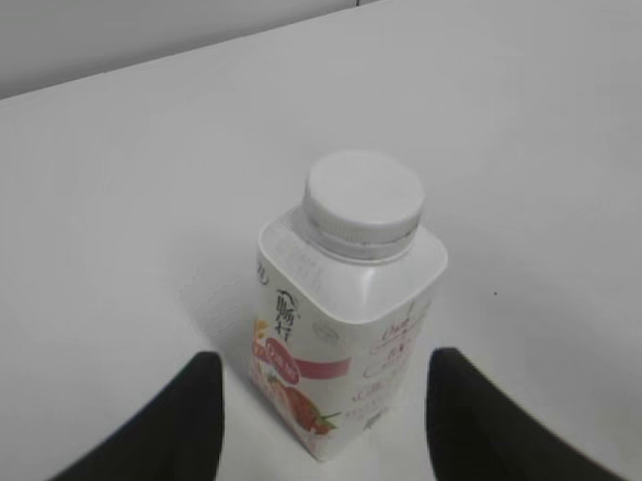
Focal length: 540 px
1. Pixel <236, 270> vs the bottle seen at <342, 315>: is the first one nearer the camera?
no
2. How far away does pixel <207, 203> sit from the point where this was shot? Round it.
around 38cm
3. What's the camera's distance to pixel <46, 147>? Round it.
around 39cm
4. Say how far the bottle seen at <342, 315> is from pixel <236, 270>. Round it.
around 17cm
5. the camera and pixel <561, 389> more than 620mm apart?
no
